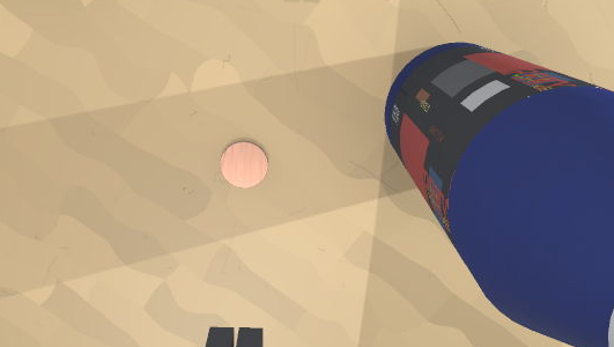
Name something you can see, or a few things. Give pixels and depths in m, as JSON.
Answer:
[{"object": "coin", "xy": [244, 164], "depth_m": 0.233}, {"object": "bottle", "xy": [607, 240], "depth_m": 0.095}]

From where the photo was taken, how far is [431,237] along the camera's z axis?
0.808ft

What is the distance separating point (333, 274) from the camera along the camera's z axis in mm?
250

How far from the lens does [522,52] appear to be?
0.225m

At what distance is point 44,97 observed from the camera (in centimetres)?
22.5

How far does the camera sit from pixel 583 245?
0.098m

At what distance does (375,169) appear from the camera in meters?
0.237

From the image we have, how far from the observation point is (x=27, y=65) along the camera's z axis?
0.726 feet

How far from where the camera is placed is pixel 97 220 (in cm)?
24.0
